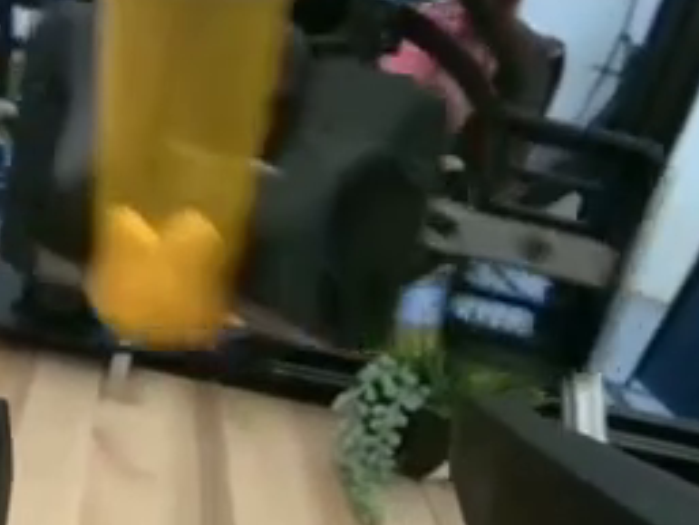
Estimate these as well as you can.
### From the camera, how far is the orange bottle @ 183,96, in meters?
~0.106 metres

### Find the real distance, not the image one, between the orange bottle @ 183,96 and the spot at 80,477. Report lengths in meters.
~0.424 metres

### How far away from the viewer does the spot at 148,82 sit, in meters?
~0.105 metres

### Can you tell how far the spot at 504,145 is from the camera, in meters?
~0.213 metres

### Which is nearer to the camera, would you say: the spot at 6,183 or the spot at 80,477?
the spot at 6,183

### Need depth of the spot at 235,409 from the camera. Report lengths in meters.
~0.625 metres

